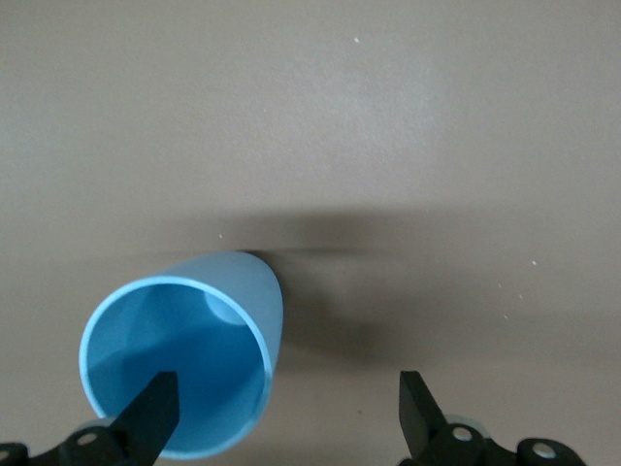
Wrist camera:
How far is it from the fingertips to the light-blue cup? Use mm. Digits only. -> 101
